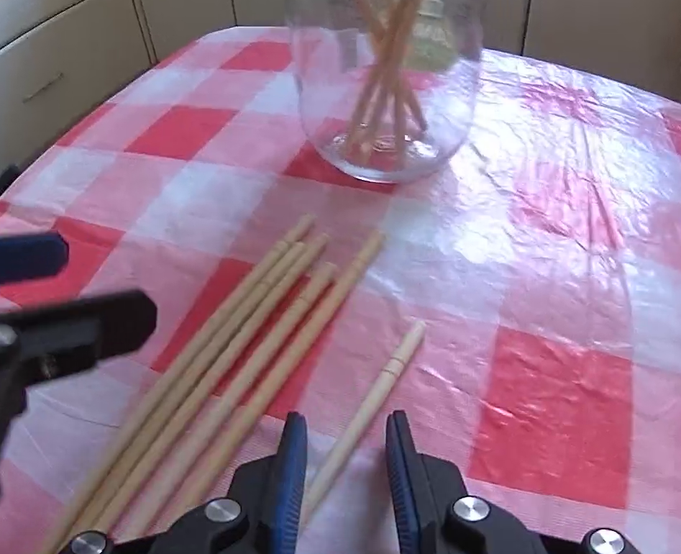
Input: Which is closer to where the photo was taken from, pixel 510,185 or pixel 198,455? Tell me briefly.
Output: Pixel 198,455.
Input: What's the camera depth reading for pixel 506,125 in centimetres? Tell me briefly.
Output: Maybe 23.4 cm.
Input: distance from pixel 175,67 to pixel 561,458 in centimetres? Tell me briefly.
Output: Somewhere around 36.6 cm.
Input: Measure how far pixel 510,185 and pixel 94,237 are from each other. Report lengths in centimetres. Tell me briefly.
Output: Just about 20.1 cm.
Input: depth from camera for pixel 175,67
Report lengths in centimetres. Tell me briefly.
Output: Roughly 31.7 cm from the viewpoint.
Input: Can you tell if pixel 373,475 is more than 20 cm away from the camera?
Output: No.
